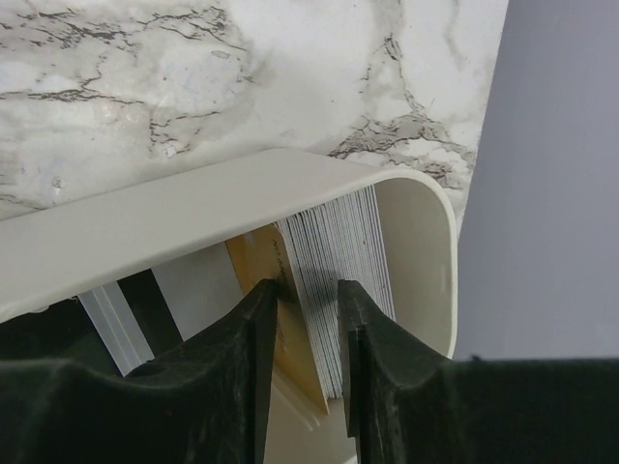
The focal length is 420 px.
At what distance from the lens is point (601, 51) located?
0.233 meters

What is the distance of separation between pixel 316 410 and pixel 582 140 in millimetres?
220

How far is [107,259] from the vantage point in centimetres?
9.6

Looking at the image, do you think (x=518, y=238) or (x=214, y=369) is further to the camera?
(x=518, y=238)

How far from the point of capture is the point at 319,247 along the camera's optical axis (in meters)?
0.139

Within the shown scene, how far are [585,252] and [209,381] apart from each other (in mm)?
260

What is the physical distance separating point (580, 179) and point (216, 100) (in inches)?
8.58

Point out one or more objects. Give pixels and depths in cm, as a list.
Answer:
- white tray [157, 217]: 11.8 cm

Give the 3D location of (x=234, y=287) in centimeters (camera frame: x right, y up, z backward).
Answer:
(-3.2, -2.4, -18.4)

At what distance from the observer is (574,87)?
0.246m

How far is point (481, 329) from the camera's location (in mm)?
310

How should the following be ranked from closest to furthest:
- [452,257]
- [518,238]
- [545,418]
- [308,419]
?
[545,418] → [452,257] → [308,419] → [518,238]

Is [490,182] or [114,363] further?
[490,182]

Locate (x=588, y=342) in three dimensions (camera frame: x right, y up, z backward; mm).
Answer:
(171, -68, -247)

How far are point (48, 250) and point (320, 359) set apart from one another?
9.4 centimetres

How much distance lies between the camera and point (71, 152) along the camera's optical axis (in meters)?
0.148

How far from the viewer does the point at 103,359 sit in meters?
0.152

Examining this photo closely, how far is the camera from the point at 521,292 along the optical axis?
28.2 centimetres
